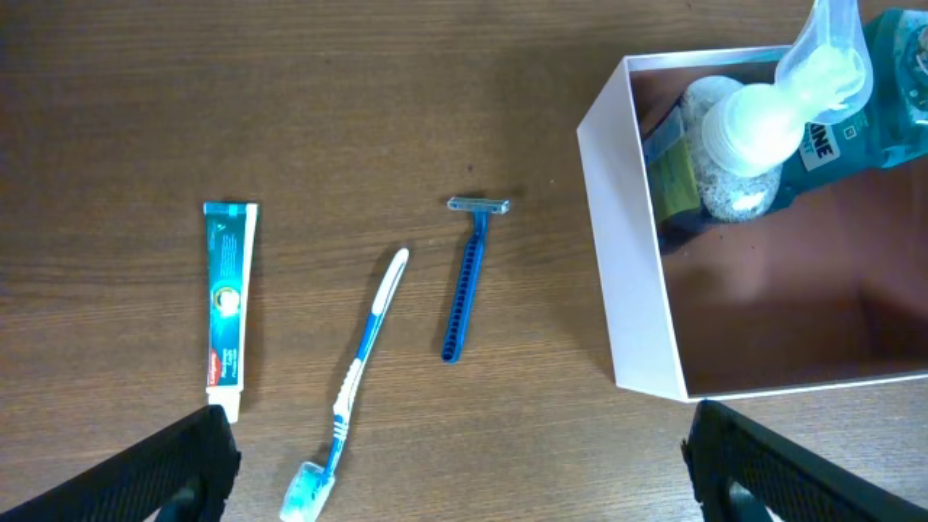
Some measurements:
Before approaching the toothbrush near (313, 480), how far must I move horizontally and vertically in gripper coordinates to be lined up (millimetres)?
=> left by 93 mm and down by 177 mm
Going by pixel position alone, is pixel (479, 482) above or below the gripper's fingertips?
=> below
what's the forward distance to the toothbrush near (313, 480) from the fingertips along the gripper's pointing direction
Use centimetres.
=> approx. 13.0 cm
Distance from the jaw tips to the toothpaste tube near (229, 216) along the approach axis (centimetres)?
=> approx. 22.9 cm
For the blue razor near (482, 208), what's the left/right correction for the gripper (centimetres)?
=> right by 1.2 cm
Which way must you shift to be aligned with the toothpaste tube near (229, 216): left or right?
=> left
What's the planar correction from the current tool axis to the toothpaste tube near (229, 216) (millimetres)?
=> left by 160 mm and down by 40 mm
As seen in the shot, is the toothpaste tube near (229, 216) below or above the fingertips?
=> above
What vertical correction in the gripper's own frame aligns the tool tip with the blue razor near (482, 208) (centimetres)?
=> down by 3.9 cm
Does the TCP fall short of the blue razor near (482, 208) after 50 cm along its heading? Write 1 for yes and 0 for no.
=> 0
